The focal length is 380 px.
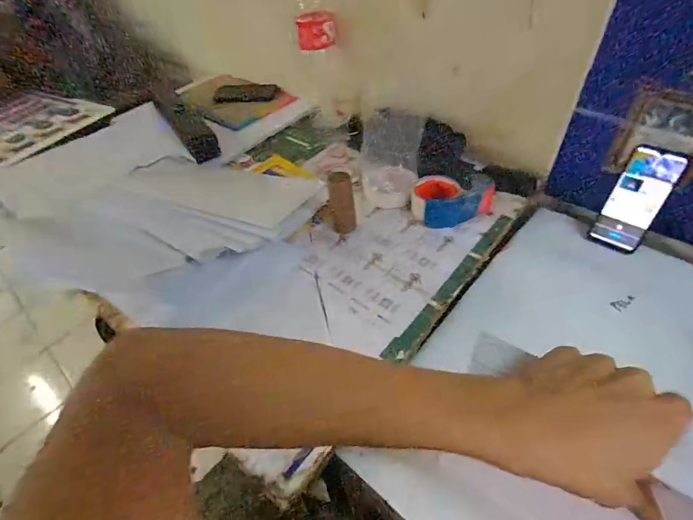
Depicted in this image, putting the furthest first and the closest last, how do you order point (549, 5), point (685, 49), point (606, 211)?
point (606, 211) > point (549, 5) > point (685, 49)

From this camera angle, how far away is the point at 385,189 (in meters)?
0.709

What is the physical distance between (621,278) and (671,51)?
347 millimetres

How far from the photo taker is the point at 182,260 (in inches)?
22.25

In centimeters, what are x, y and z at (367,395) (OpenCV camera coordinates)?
(1.3, 8.4, 23.7)

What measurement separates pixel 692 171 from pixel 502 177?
0.282 meters

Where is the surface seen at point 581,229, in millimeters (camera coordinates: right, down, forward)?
(430, -56, 699)

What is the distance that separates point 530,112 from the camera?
2.253ft

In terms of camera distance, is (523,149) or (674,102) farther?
(523,149)

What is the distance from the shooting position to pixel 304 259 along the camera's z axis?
0.630m

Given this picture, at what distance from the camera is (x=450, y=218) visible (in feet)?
2.117

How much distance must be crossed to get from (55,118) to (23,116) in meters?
0.136

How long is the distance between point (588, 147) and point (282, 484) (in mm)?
700

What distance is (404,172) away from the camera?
690mm

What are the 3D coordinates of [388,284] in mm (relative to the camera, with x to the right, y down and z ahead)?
(65, 38, 590)

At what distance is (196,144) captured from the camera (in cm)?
82.9

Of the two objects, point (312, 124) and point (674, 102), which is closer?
point (674, 102)

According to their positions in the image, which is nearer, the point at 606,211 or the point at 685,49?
the point at 685,49

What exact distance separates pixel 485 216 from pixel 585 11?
32.7 centimetres

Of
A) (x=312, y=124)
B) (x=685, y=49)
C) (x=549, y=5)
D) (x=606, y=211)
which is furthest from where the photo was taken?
(x=312, y=124)

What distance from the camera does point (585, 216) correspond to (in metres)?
0.691

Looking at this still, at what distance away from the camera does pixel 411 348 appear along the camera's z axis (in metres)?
0.521

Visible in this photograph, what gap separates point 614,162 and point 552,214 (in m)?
0.125
